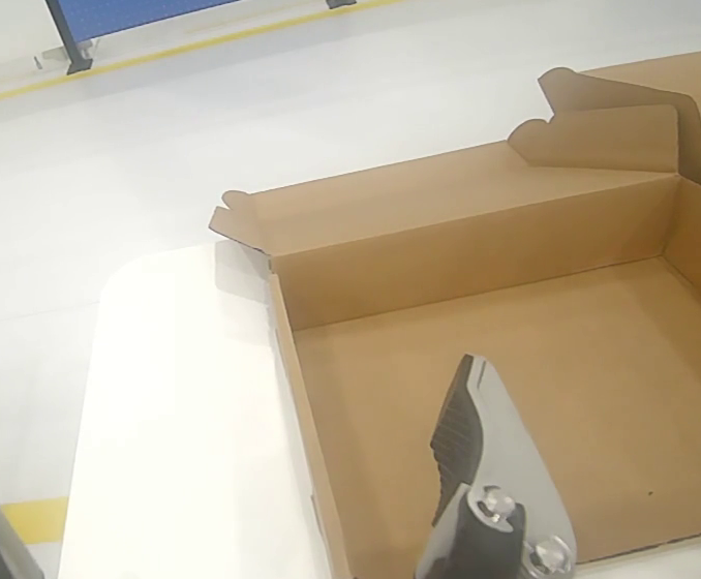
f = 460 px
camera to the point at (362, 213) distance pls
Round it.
43 cm.
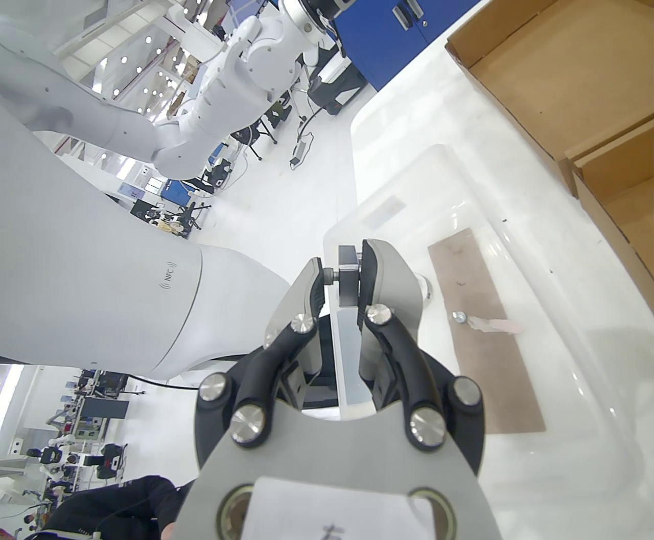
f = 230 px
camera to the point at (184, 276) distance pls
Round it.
33 cm.
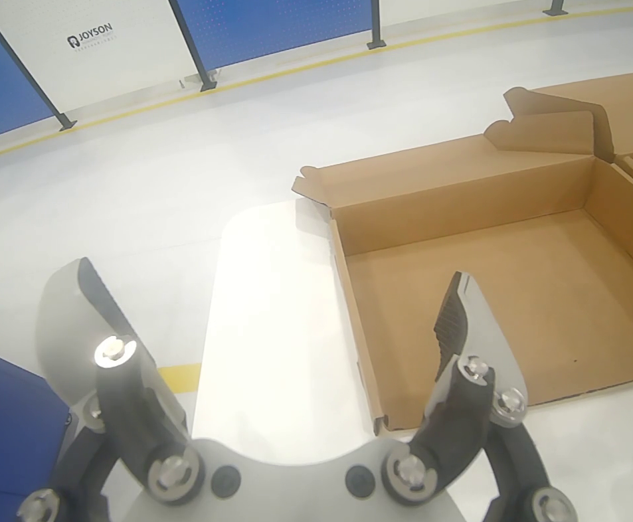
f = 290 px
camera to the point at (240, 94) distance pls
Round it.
237 cm.
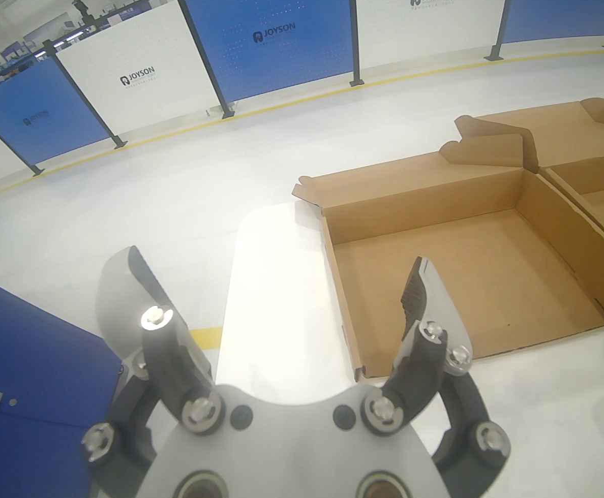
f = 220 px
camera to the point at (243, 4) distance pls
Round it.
182 cm.
